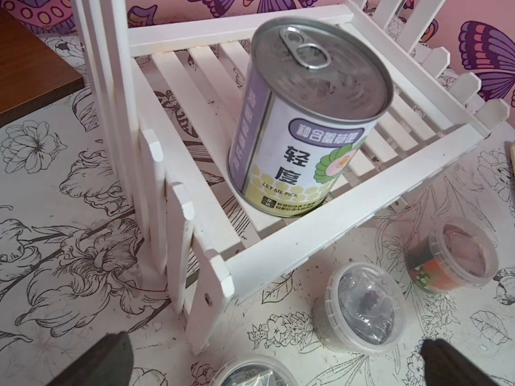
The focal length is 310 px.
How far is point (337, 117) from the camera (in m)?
0.14
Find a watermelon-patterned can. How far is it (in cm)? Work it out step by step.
Pixel: (319, 95)
Opposite edges: (242, 107), (368, 132)
Size in the image = √((368 - 242)² + (132 - 107)²) = 128 px
Real size ≈ 6.4 cm
Depth = focal length × real size / size in the image = 310 × 6.4 / 128 = 15.5 cm
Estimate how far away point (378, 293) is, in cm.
26.5
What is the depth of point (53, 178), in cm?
30.5
